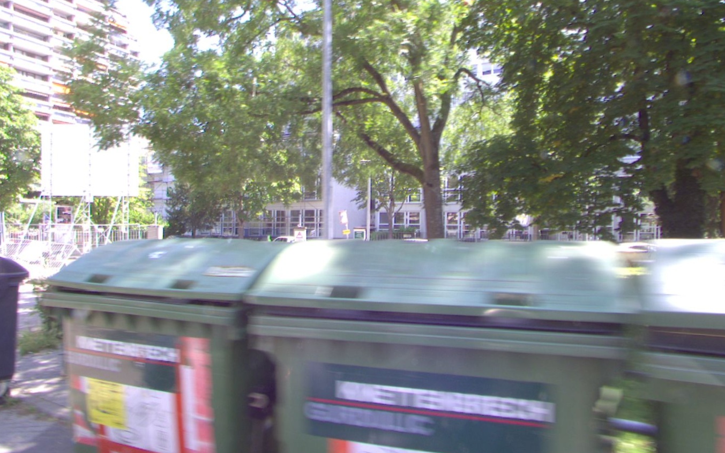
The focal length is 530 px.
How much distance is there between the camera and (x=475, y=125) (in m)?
19.6

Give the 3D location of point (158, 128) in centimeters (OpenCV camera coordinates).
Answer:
(-418, -193, 1070)

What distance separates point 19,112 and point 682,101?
34.4 meters

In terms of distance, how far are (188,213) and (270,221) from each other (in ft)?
32.4

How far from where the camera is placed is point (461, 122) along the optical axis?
19.5m

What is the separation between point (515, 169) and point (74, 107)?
11.7 meters

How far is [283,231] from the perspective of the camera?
56293 millimetres

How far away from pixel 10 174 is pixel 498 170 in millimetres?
30246

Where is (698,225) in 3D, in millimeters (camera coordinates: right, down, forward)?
(9202, -35, 14704)

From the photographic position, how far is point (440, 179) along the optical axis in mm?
12946

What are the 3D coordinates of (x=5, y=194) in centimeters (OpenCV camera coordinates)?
(-2146, -187, 3103)

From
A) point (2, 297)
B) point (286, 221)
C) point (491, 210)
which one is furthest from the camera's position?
point (286, 221)

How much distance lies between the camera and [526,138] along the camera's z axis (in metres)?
16.8

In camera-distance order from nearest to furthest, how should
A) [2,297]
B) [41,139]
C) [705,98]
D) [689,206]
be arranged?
[2,297] < [705,98] < [689,206] < [41,139]

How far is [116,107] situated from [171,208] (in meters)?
45.6

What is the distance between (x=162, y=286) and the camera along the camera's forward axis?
91.4 inches

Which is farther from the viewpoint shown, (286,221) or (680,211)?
(286,221)

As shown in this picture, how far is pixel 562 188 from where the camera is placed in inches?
575

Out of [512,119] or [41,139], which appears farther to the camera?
[41,139]

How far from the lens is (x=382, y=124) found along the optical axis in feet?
49.3

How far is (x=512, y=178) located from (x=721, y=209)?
1082 centimetres

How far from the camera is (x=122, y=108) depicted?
8930 mm

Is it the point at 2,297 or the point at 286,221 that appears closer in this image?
the point at 2,297
